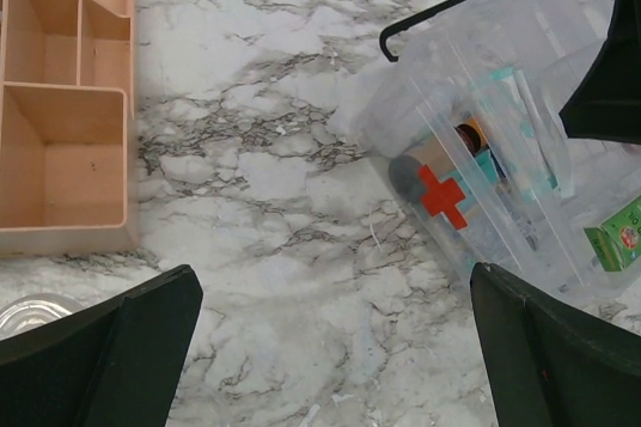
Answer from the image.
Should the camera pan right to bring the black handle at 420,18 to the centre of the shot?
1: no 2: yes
2: yes
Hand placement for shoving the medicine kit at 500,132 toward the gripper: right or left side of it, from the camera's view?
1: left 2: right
2: right
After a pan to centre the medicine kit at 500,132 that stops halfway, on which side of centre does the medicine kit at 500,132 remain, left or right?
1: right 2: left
1: right
